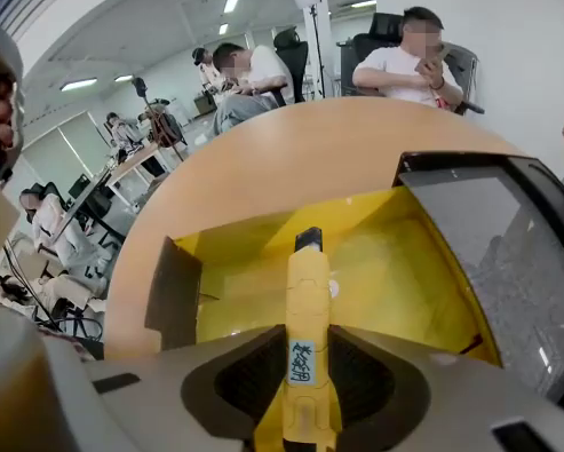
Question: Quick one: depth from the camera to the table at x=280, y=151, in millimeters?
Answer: 344 mm or so.

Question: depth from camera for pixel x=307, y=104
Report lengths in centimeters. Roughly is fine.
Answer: Looks like 51 cm.

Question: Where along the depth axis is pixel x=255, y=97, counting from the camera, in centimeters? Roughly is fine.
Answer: The depth is 105 cm.

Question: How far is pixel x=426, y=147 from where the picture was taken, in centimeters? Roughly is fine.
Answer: Estimated at 28 cm.

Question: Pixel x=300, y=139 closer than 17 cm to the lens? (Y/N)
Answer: N

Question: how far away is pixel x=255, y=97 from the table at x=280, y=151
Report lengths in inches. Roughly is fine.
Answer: The distance is about 40 in.

